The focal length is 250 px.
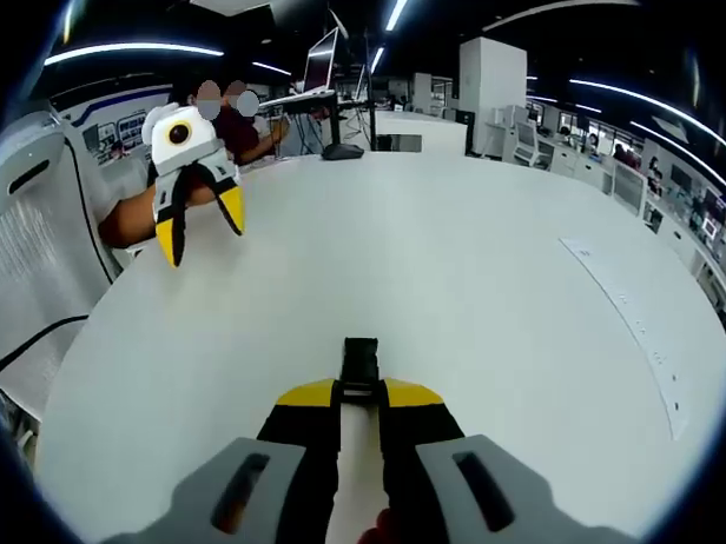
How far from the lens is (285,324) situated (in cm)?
17.0

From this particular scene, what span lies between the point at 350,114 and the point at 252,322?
203.3 centimetres

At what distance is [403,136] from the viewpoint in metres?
1.80

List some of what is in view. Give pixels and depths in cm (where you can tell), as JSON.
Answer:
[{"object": "monitor", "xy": [322, 66], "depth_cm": 64.0}, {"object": "white table", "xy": [457, 264], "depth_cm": 22.9}, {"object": "thin strip", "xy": [628, 311]}]

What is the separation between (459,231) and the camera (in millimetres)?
281

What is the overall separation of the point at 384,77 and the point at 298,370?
19.905ft

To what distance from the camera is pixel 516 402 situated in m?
0.12

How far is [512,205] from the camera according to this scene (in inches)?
14.33

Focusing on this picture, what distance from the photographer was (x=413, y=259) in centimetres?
23.3

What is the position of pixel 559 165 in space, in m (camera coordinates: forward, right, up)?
(1.979, 2.200, 1.218)

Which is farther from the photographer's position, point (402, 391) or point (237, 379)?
point (237, 379)

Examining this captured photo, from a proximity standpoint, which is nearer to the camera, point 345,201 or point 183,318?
point 183,318

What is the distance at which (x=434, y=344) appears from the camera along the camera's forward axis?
157 mm

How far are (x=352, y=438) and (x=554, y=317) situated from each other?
191mm

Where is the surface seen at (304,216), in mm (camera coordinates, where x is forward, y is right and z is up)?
(307, -74, 71)

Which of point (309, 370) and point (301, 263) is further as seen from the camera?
point (301, 263)

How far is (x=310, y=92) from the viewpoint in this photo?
67.5cm

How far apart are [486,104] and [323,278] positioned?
4725 millimetres
